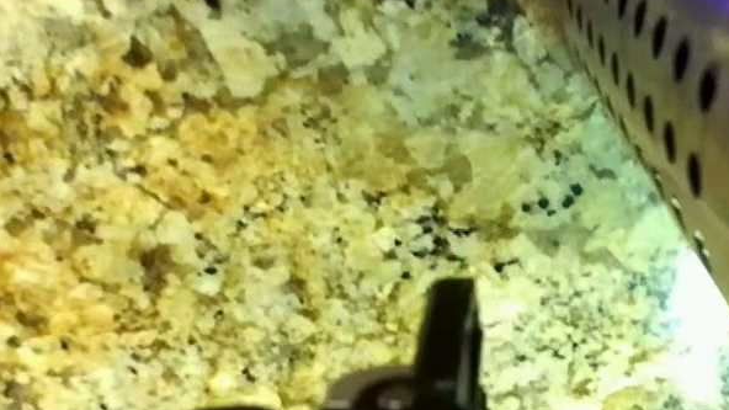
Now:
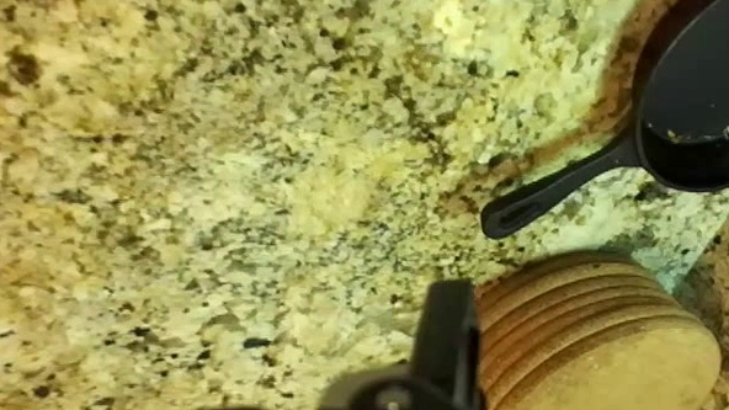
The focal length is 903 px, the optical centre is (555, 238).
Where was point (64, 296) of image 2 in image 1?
out of view
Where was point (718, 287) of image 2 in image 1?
out of view
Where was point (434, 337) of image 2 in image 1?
on the gripper
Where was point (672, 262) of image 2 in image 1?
out of view
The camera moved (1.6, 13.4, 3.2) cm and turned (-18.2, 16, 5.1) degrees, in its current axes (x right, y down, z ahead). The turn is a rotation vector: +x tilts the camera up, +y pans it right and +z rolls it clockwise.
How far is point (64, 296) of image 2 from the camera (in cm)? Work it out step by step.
Match in image 1: out of view, so can't triangulate
Depth ≈ 45.4 cm
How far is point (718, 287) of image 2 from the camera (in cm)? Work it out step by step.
Match in image 1: out of view, so can't triangulate
Depth ≈ 66.0 cm
